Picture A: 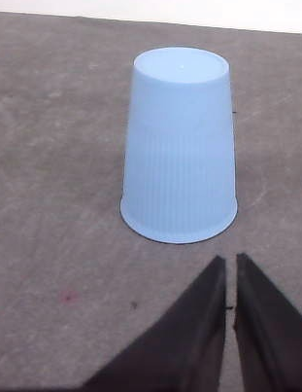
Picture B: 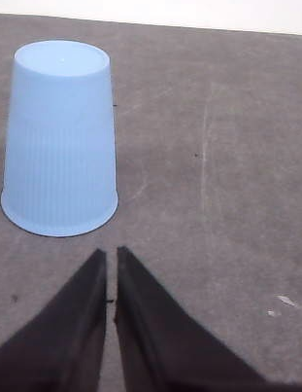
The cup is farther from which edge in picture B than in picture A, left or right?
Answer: right
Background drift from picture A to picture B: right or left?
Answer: left
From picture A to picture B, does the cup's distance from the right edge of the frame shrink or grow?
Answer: grow
